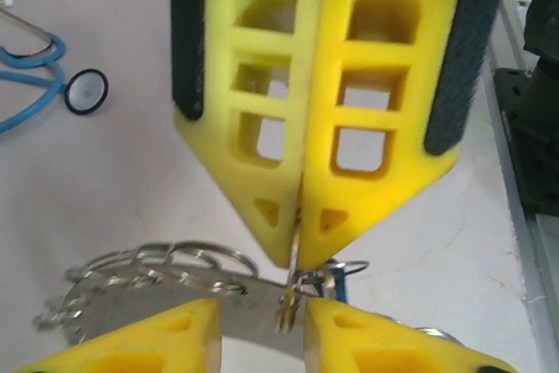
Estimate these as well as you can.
Along the tool axis, the stethoscope seen at (84,94) sits beyond the tool tip by 34.7 centimeters.
The left/right gap between the gripper fingers and the stethoscope seen at (84,94) measures 16.5 centimeters left.
